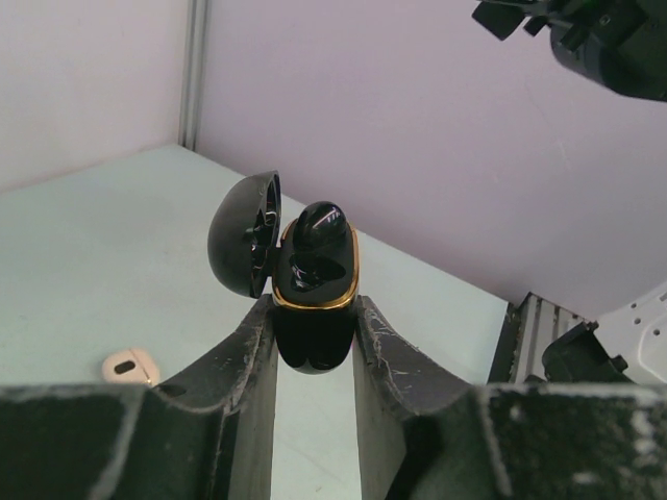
Can you tell how far the black charging case at (315, 339) is from the camera? Roughly is fine.
=> 12 cm
I want to know how far the glossy black earbud at (318, 231) is from the camera. Roughly is fine.
=> 13 cm
Which sits further from the lens, pixel (346, 283) or pixel (465, 266)?
=> pixel (465, 266)
between pixel (196, 44) and pixel (573, 352) which is further from camera
=> pixel (196, 44)
